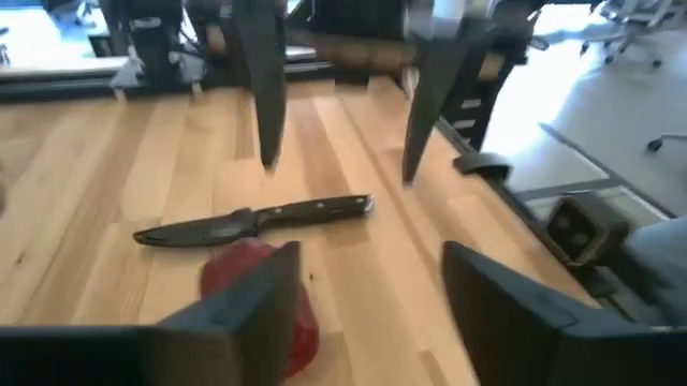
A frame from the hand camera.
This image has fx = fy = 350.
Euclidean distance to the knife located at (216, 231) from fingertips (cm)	20.8
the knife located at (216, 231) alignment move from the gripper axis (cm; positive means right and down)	(-11.6, 6.7)
